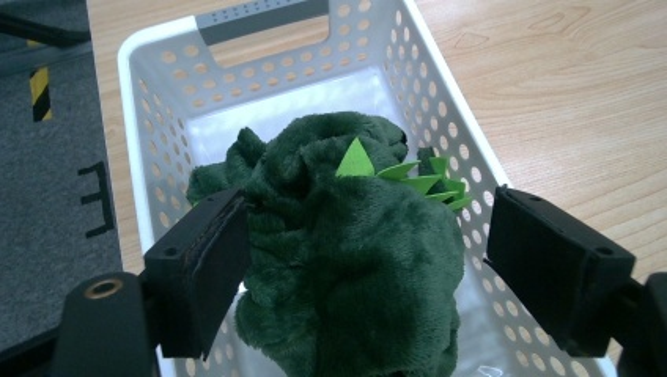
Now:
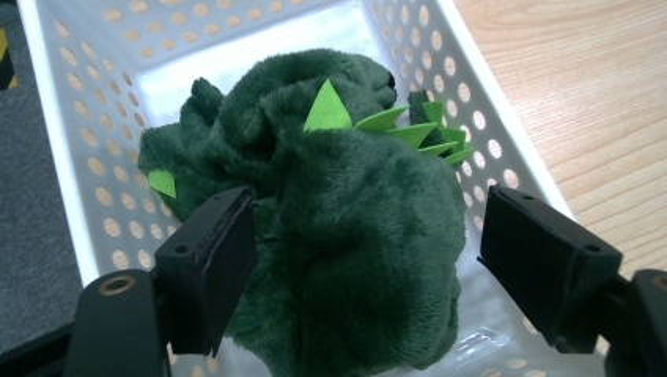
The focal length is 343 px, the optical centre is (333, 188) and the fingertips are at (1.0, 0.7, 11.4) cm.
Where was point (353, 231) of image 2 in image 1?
[373, 257]
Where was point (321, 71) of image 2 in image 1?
[350, 130]
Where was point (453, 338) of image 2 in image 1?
[453, 366]
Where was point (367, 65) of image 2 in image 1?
[385, 124]
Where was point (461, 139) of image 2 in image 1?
[461, 189]
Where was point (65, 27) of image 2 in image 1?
[145, 83]
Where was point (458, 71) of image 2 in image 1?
[459, 134]
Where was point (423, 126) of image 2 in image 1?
[430, 177]
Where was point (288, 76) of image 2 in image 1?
[323, 131]
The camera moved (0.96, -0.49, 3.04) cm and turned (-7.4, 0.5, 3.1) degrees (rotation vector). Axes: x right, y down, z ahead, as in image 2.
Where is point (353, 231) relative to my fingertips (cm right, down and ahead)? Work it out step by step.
In image 1: (373, 257)
Lens distortion: small
Corrected for the turn = (373, 257) rotated by (7.4, -0.5, -3.1) degrees = (372, 210)
Shift in y = 210 − 231 = -21 px
Pixels from centre = 210 − 188 = 22 px
Depth = (focal length × move down − pixels from centre × move ahead) / shift = (343 × (-0.49) − 22 × 3.04) / (-21) = (-168.07 − 66.88) / (-21) = -234.95 / (-21) = 11.2 cm
Right of the camera = (x − centre x) × depth / focal length = (353 − 333) × 11.2 / 343 = 0.7 cm
Down from the camera = (y − centre y) × depth / focal length = (231 − 188) × 11.2 / 343 = 1.4 cm
From the fingertips = (right, down, depth) − fingertips = (0.7, 1.4, 11.2) − (1.0, 0.7, 11.4) = (-0.3, 0.7, -0.2) cm
Would the fingertips close on that exact spot? yes
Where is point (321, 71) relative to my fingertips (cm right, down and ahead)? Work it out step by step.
In image 1: (350, 130)
Lens distortion: small
Corrected for the turn = (350, 130) rotated by (7.4, -0.5, -3.1) degrees = (343, 82)
Shift in x = 343 − 321 = 22 px
Pixels from centre = 343 − 333 = 10 px
Depth = (focal length × move right − pixels from centre × move ahead) / shift = (343 × 0.96 − 10 × 3.04) / 22 = (329.28 − 30.4) / 22 = 298.88 / 22 = 13.6 cm
Right of the camera = (x − centre x) × depth / focal length = (321 − 333) × 13.6 / 343 = -0.5 cm
Down from the camera = (y − centre y) × depth / focal length = (71 − 188) × 13.6 / 343 = -4.6 cm
From the fingertips = (right, down, depth) − fingertips = (-0.5, -4.6, 13.6) − (1.0, 0.7, 11.4) = (-1.5, -5.3, 2.2) cm
Would the fingertips close on that exact spot? no
